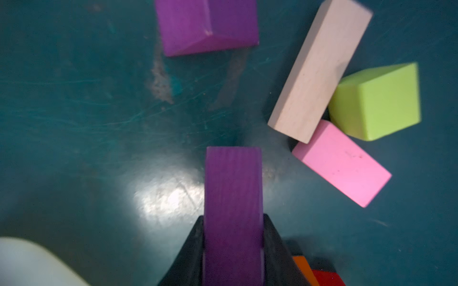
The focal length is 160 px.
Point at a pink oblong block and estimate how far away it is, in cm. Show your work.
Position in the image: (342, 163)
Edge pixels: (327, 180), (357, 145)
Apparent size = √((357 - 327)² + (180 - 145)²) = 46 px
Real size ≈ 2.8 cm
Depth = focal length × real size / apparent size = 160 × 2.8 / 46 = 9.7 cm
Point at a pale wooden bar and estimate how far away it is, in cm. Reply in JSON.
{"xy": [320, 71], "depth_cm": 9.2}
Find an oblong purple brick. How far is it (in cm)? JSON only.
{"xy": [233, 178], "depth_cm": 8.2}
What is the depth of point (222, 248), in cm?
7.6
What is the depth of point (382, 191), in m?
0.130
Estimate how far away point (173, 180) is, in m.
0.114
